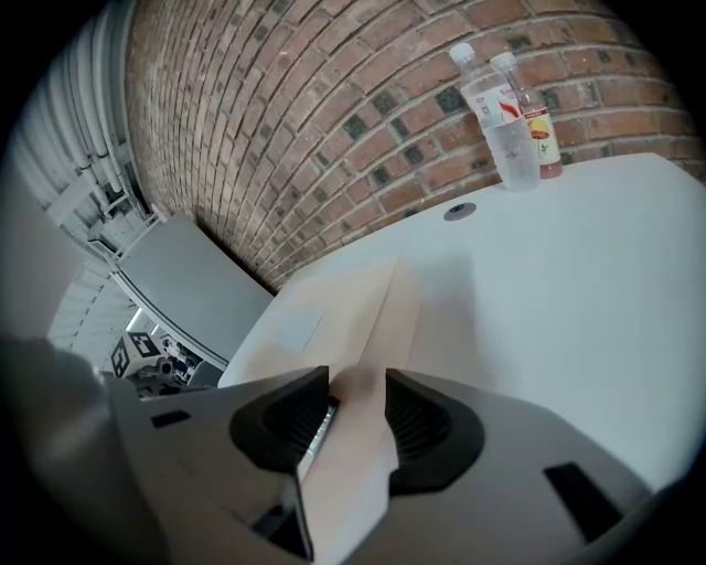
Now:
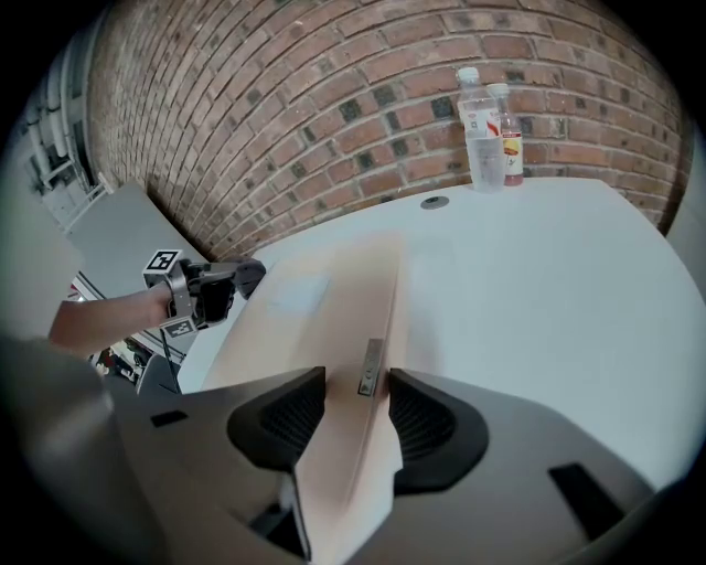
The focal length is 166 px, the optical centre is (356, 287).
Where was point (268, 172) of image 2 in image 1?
[294, 200]
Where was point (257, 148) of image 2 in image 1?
[280, 178]
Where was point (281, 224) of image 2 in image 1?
[314, 246]
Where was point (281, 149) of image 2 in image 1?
[301, 177]
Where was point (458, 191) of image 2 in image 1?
[487, 193]
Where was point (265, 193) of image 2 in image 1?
[295, 219]
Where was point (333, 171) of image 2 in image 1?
[352, 191]
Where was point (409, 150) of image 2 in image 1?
[425, 156]
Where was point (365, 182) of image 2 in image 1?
[385, 198]
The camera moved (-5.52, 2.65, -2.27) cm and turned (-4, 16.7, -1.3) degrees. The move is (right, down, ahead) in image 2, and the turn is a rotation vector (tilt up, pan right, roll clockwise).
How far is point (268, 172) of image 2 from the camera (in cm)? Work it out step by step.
In image 1: (294, 200)
Lens distortion: too large to triangulate
Estimated depth ≈ 40.0 cm
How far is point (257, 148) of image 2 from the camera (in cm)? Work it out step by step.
In image 1: (280, 178)
Lens distortion: too large to triangulate
Estimated depth ≈ 34.1 cm
